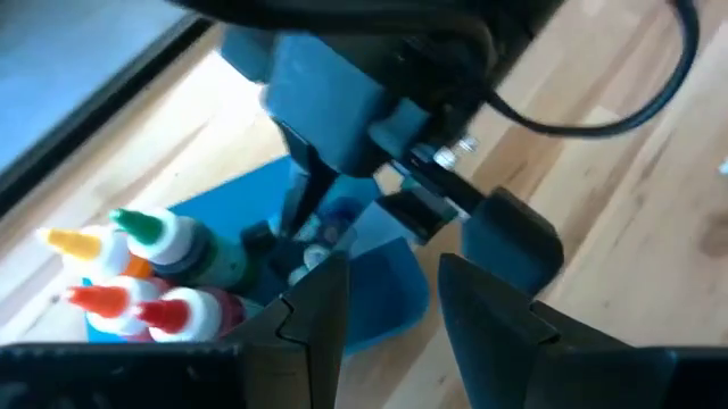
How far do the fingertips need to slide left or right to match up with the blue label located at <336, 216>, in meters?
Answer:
left by 0.032
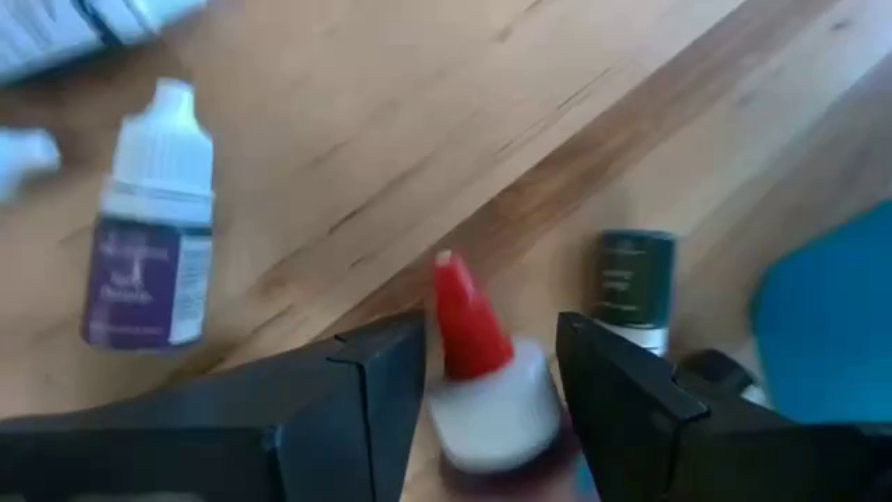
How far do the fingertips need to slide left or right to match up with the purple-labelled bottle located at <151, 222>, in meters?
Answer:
left by 0.065
